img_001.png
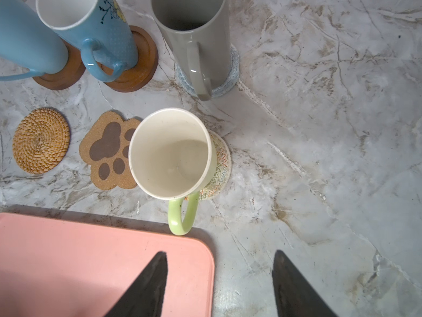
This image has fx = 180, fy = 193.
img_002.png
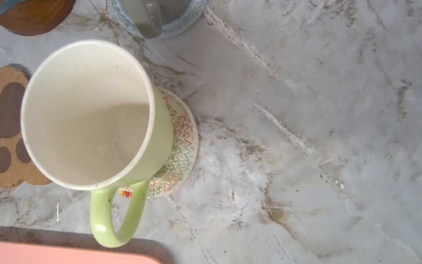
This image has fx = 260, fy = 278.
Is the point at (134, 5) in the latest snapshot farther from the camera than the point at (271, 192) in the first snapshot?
No.
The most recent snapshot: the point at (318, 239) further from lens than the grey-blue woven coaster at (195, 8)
No.
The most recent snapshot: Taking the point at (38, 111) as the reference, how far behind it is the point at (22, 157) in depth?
9.4cm.
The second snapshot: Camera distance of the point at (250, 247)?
23.2cm.
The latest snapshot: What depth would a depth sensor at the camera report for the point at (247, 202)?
24.0cm.
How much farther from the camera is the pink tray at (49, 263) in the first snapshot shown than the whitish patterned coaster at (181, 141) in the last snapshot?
5.1cm.
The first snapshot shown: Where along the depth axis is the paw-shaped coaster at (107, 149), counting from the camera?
30.1cm.
